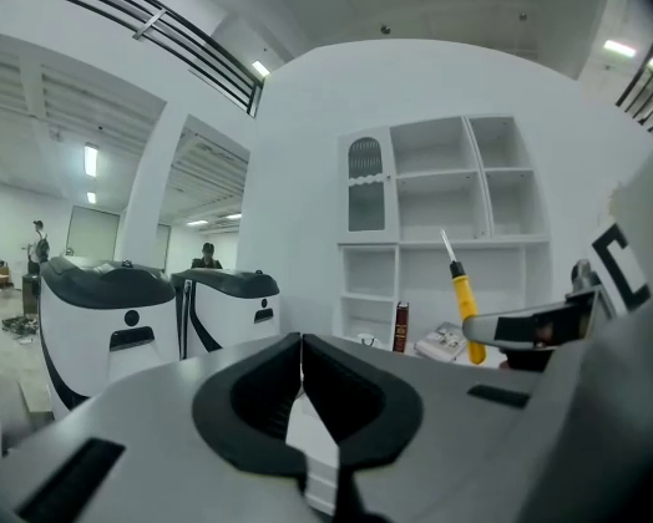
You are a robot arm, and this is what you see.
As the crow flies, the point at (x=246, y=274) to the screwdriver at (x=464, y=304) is 102.8 cm.
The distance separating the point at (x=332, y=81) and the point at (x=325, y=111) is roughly 40.6 cm.
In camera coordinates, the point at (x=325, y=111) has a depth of 136.5 cm.
